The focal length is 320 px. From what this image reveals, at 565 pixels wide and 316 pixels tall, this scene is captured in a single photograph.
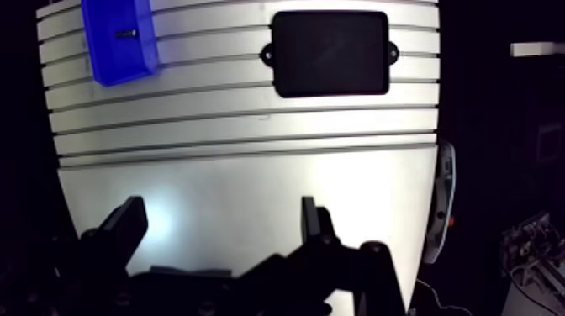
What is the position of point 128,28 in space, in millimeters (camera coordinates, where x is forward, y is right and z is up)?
(499, -273, 250)

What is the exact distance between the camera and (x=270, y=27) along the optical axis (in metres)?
0.513

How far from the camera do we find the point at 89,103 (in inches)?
21.64

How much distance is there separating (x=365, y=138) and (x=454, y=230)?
158.3 centimetres

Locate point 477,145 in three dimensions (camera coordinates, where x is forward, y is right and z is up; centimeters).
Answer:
(159.5, 114.1, 12.0)

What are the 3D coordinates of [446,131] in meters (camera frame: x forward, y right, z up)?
(1.562, 0.897, 0.190)

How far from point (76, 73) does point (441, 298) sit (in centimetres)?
243.6

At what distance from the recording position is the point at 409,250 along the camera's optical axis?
66.4 cm

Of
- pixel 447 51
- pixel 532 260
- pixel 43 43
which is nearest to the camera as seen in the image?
pixel 43 43

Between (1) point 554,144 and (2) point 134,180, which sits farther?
(1) point 554,144

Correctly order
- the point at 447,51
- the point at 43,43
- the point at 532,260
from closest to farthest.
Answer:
the point at 43,43, the point at 447,51, the point at 532,260

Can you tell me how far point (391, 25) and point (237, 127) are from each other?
0.337m

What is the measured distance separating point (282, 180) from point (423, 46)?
0.367m

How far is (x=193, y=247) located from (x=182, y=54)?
38.7 cm

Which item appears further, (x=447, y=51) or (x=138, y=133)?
(x=447, y=51)

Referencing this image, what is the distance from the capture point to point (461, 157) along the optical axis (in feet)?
5.301

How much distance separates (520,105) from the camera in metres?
1.517

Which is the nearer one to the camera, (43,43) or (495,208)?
(43,43)

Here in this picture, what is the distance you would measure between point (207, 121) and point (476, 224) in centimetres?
190.0

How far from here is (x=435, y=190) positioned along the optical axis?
0.625 m

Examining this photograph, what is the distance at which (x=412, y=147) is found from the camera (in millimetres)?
587

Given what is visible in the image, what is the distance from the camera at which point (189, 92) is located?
55.0 centimetres

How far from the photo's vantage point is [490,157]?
1.621 m
